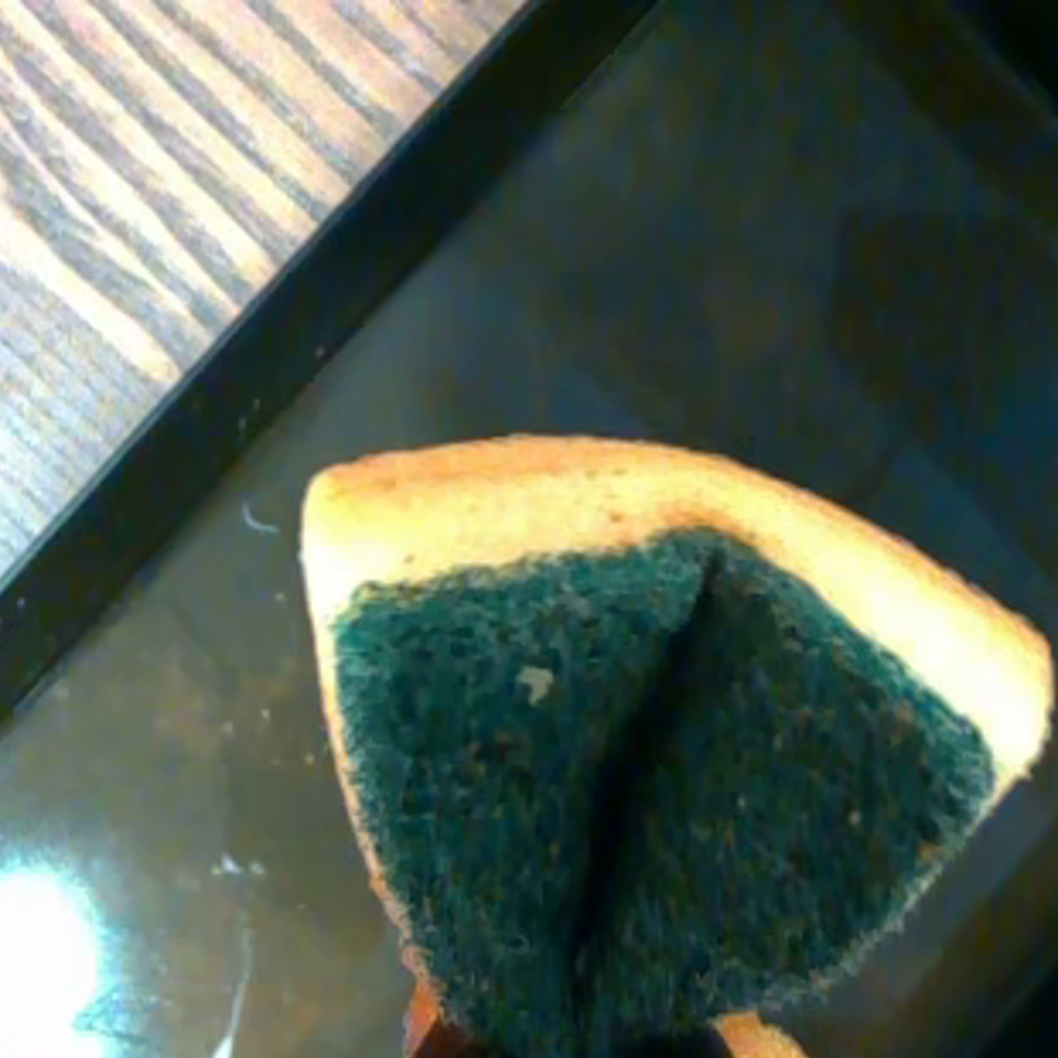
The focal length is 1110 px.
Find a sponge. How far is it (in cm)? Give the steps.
Location: (684, 704)
Edge pixels: (662, 1032), (682, 452)
Size in pixels = sqrt((682 - 662)**2 + (1032 - 452)**2) = 580 px
True size ~ 4.0 cm
Distance = focal length * true size / size in pixels = 1110 * 4.0 / 580 = 7.7 cm
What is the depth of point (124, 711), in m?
0.18
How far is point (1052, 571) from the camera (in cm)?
20.6
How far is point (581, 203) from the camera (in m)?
0.19
